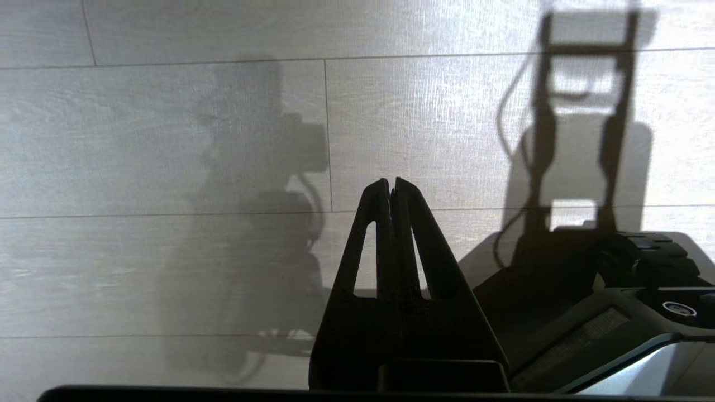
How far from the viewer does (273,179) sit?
484 millimetres

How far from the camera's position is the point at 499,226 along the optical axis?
0.496 meters

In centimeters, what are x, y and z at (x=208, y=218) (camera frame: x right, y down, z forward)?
(-20.8, 2.1, 50.3)

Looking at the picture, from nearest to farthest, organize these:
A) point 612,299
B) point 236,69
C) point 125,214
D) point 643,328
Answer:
point 643,328 → point 612,299 → point 236,69 → point 125,214

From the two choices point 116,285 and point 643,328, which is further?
point 116,285

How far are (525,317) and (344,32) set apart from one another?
0.466 meters

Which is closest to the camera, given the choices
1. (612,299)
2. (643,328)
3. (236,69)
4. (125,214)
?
(643,328)

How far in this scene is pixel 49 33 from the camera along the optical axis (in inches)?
17.39

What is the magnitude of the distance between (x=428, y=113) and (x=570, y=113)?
17.7cm

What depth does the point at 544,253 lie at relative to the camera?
505 millimetres

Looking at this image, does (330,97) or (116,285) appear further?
(116,285)

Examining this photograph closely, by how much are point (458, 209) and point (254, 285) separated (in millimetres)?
309

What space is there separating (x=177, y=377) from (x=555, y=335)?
0.563 m

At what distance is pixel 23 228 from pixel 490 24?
68.8 centimetres

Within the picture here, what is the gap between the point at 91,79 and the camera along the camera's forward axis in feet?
1.494

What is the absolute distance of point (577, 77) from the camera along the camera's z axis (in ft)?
1.441

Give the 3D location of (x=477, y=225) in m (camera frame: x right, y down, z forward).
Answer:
(0.161, 0.030, 0.497)

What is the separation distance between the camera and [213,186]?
489 millimetres

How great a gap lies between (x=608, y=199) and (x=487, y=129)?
0.192 metres

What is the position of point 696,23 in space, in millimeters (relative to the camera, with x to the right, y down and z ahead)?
(388, -207, 419)

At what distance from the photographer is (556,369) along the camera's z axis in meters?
0.310

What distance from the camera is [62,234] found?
519 millimetres
